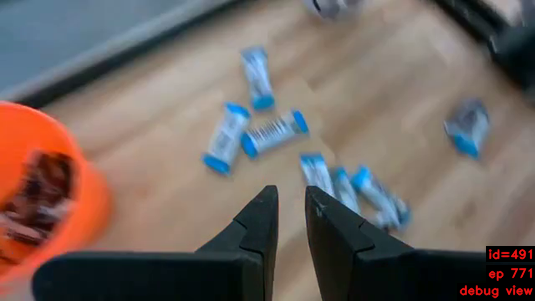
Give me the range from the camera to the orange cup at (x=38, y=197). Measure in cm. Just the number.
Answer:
27.7
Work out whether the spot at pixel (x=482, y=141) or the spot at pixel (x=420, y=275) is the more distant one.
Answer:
spot at pixel (x=482, y=141)
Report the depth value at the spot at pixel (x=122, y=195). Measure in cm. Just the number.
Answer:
32.1
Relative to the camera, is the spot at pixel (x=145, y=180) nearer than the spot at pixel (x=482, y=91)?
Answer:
yes
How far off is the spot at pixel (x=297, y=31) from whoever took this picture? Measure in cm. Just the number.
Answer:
44.1
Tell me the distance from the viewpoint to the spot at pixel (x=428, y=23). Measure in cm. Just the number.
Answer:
49.7
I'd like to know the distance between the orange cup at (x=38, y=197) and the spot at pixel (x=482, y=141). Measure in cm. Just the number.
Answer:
60.2
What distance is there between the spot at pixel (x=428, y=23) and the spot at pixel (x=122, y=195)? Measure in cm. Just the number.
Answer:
58.1
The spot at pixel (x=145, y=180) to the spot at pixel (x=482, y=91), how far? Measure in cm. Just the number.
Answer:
55.3
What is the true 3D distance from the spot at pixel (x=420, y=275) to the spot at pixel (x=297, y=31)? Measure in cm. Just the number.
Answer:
45.8
